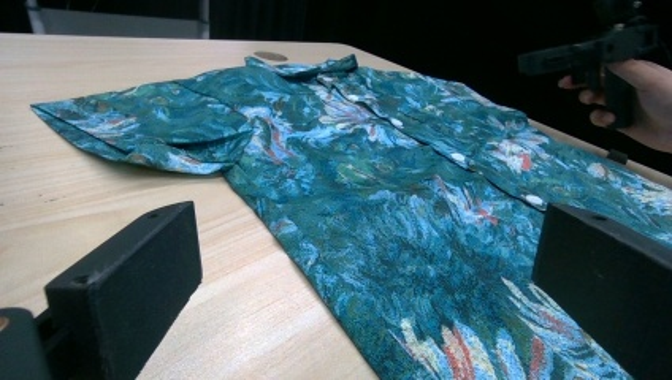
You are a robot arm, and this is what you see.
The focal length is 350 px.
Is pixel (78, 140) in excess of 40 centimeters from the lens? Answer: No.
